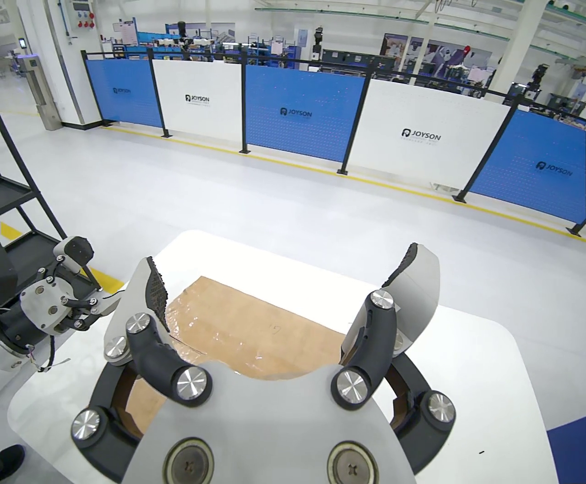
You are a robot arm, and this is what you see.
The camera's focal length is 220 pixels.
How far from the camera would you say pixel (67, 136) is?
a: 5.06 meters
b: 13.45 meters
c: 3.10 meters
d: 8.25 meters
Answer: c: 3.10 meters
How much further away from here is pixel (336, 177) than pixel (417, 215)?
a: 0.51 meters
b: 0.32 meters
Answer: a: 0.51 meters
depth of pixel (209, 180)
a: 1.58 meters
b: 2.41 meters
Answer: b: 2.41 meters
